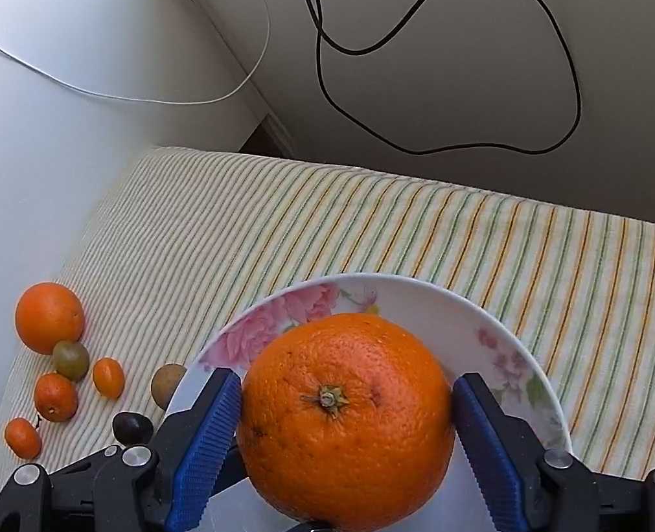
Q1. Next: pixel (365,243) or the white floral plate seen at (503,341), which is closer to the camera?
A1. the white floral plate seen at (503,341)

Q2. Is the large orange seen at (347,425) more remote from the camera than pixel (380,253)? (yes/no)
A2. no

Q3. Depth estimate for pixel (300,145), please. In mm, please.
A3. 584 mm

